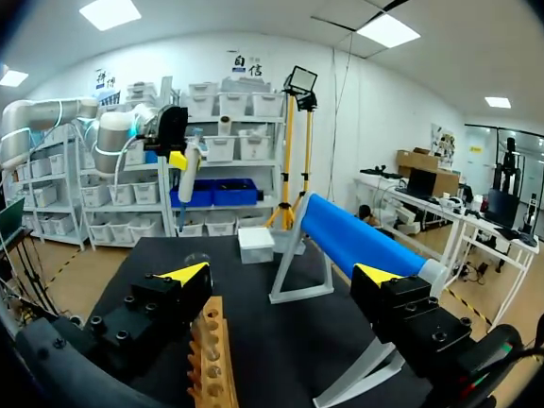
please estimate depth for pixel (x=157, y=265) 544 mm
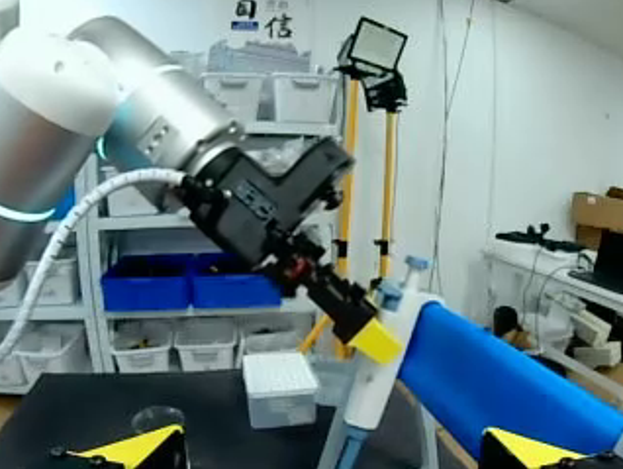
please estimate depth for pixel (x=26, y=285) 1757 mm
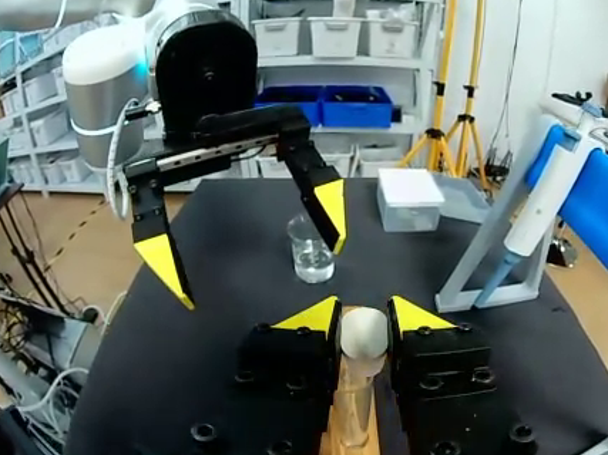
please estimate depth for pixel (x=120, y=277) 1518 mm
